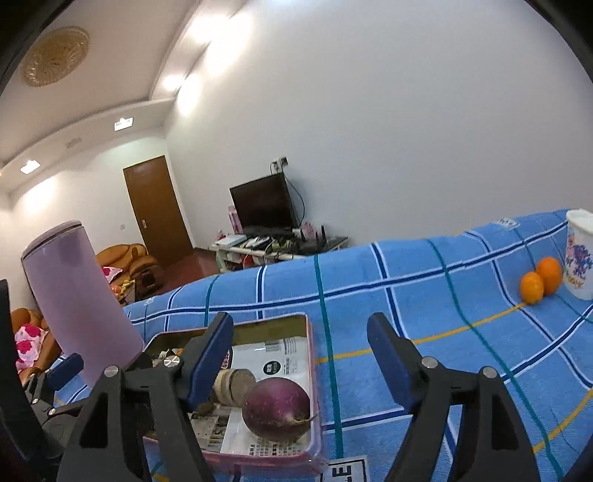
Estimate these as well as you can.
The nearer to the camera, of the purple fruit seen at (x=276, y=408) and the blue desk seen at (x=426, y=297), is the purple fruit.
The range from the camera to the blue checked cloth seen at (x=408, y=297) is 237 mm.
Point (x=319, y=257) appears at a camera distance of 306 mm.
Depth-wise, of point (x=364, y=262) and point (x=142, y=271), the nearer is point (x=364, y=262).
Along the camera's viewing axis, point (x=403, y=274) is 251 mm out.
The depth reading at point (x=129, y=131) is 2939 mm.
